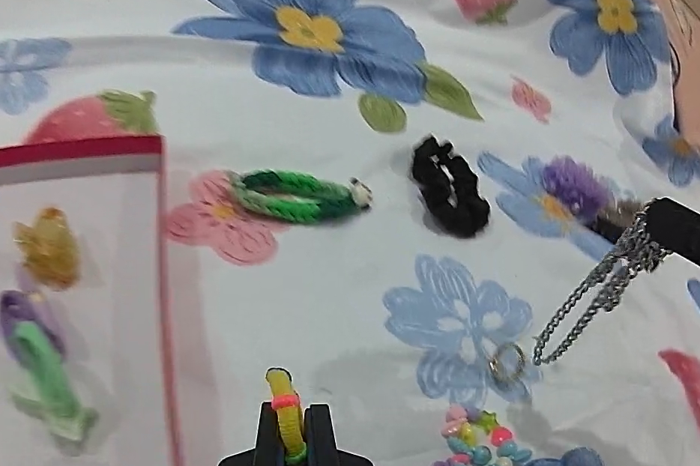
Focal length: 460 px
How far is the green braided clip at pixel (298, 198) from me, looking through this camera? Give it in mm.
296 millimetres.
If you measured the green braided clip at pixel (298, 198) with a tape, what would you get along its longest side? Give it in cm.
8.8 centimetres.
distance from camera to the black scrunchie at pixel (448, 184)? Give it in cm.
32.0 centimetres.
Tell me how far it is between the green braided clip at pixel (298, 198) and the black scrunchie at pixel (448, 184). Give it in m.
0.115 metres.
